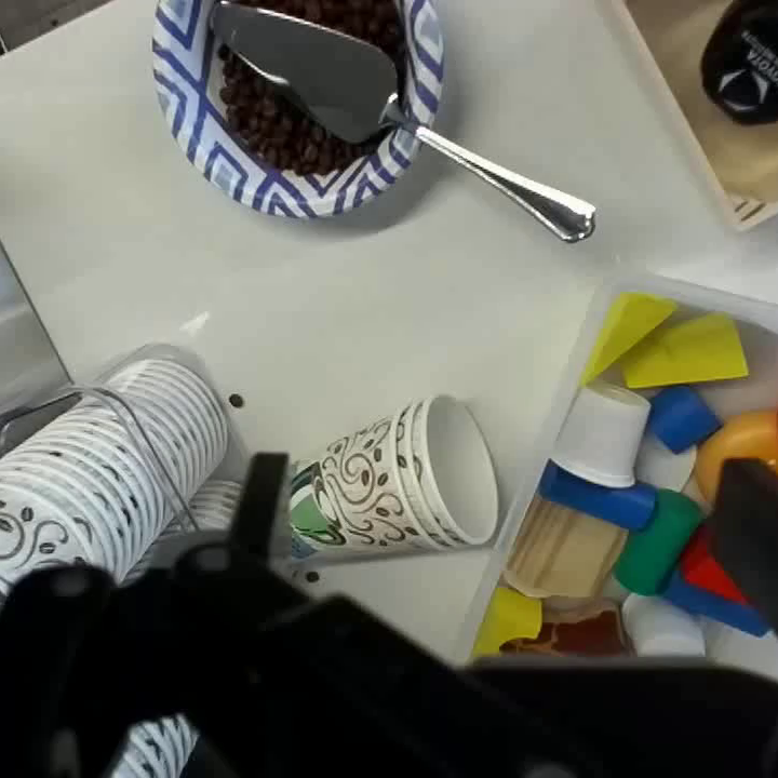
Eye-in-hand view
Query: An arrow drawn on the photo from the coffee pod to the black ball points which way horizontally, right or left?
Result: right
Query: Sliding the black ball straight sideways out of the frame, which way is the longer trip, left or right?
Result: left
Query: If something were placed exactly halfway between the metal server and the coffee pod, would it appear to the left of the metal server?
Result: no
